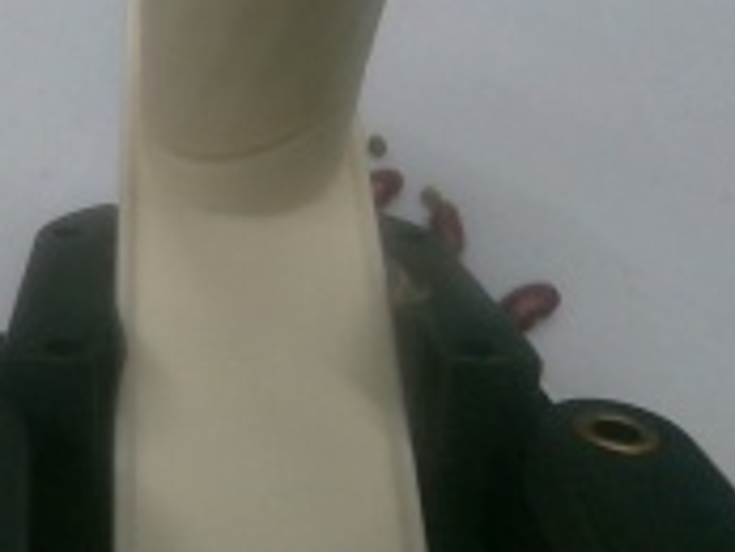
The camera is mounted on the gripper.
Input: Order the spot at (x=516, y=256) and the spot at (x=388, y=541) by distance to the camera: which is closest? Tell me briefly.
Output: The spot at (x=388, y=541), by the look of it.
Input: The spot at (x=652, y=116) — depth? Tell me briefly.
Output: Around 24.5 cm.
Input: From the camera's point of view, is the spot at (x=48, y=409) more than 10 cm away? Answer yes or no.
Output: no
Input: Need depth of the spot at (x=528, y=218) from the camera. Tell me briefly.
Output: It's 22.5 cm away.
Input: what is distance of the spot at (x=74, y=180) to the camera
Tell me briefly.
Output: 22.3 cm or so.
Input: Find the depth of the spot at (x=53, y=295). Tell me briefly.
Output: The spot at (x=53, y=295) sits about 8.7 cm away.
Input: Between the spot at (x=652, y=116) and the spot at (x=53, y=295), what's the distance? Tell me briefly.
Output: It's about 19.1 cm.
